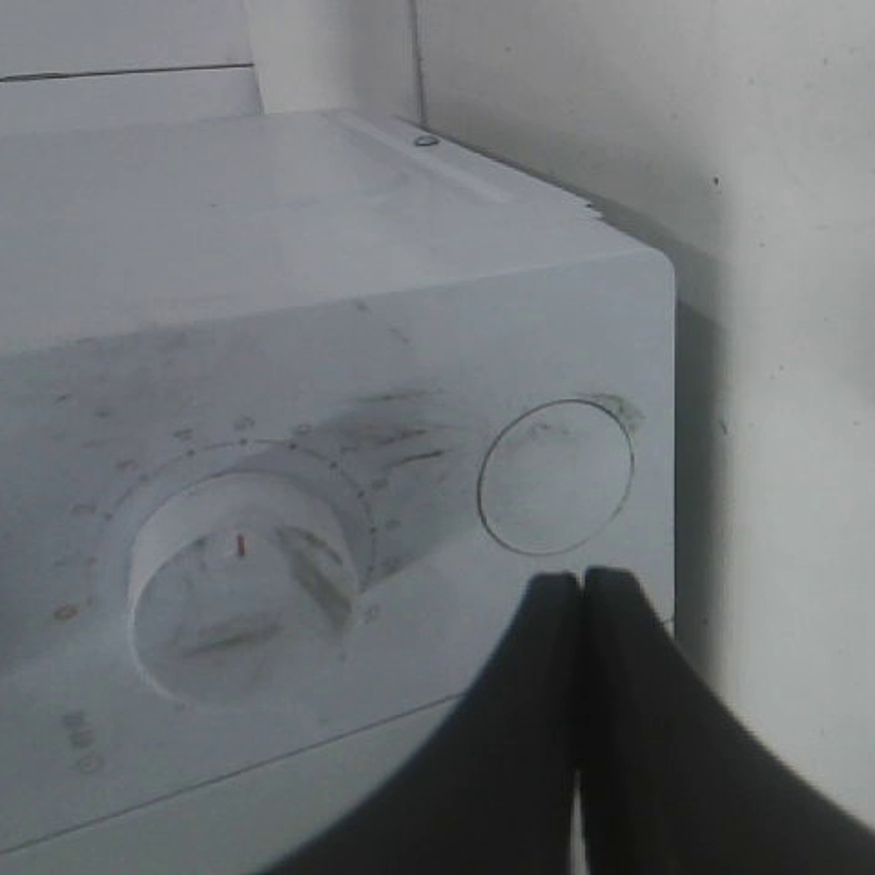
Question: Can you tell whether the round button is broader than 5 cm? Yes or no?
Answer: No.

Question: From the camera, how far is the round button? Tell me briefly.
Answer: About 19.0 cm from the camera.

